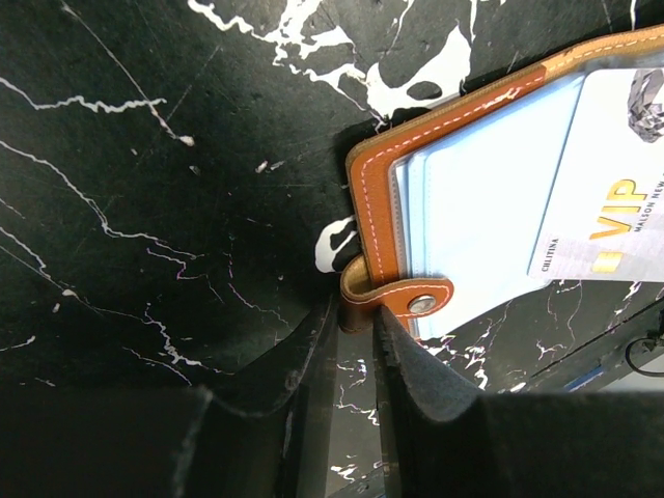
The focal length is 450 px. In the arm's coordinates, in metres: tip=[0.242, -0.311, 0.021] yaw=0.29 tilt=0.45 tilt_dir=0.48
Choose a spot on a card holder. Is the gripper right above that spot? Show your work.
Card holder: at (376, 282)
Spot straight below the gripper: (353, 306)
Gap right in the picture ≈ 0.008 m
Gap up in the picture ≈ 0.011 m
Picture right, in the arm's axes = (cos(yaw), sin(yaw)) = (cos(0.29), sin(0.29)) = (0.958, 0.286)
Picture up, in the arm's axes = (-sin(yaw), cos(yaw)) = (-0.286, 0.958)
Move = gap right × picture right + gap up × picture up = 0.008 × (0.958, 0.286) + 0.011 × (-0.286, 0.958) = (0.005, 0.013) m
Goal = tip + move = (0.242, -0.311) + (0.005, 0.013) = (0.247, -0.298) m
Distance to move = √(0.005² + 0.013²) = 0.014 m
Lined up (within 0.02 m)? 0.014 < 0.02, so yes
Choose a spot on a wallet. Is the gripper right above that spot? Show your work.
Wallet: at (388, 160)
Spot straight below the gripper: (353, 306)
Gap right in the picture ≈ 0.010 m
Gap up in the picture ≈ 0.057 m
Picture right, in the arm's axes = (cos(yaw), sin(yaw)) = (cos(0.29), sin(0.29)) = (0.958, 0.286)
Picture up, in the arm's axes = (-sin(yaw), cos(yaw)) = (-0.286, 0.958)
Move = gap right × picture right + gap up × picture up = 0.010 × (0.958, 0.286) + 0.057 × (-0.286, 0.958) = (-0.007, 0.057) m
Goal = tip + move = (0.242, -0.311) + (-0.007, 0.057) = (0.235, -0.254) m
Distance to move = √((-0.007)² + 0.057²) = 0.057 m
Lined up (within 0.02 m)? 0.057 ≥ 0.02, so no
